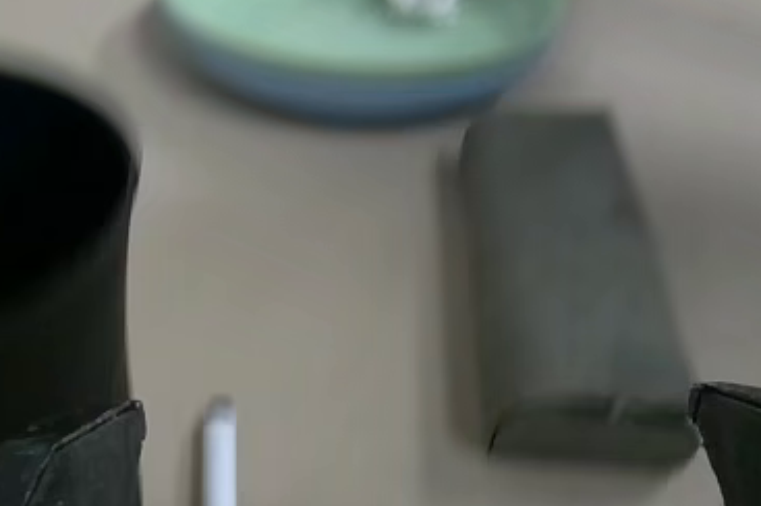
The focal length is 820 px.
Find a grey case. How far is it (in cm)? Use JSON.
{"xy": [581, 357], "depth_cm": 23.5}
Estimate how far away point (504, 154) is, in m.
0.296
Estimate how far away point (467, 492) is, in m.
0.225
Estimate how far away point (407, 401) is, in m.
0.245
